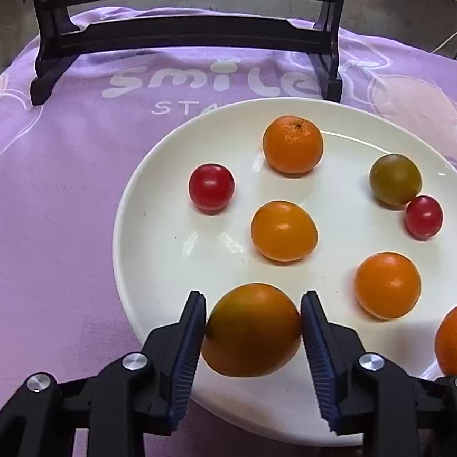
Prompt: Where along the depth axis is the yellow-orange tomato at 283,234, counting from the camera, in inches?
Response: about 7.1 inches

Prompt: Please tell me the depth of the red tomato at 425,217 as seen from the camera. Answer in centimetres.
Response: about 20.2 centimetres

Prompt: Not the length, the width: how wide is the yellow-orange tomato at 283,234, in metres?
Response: about 0.038 metres

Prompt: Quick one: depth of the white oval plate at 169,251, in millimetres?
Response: about 195 millimetres

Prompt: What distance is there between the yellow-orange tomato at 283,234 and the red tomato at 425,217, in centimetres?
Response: about 10.5 centimetres

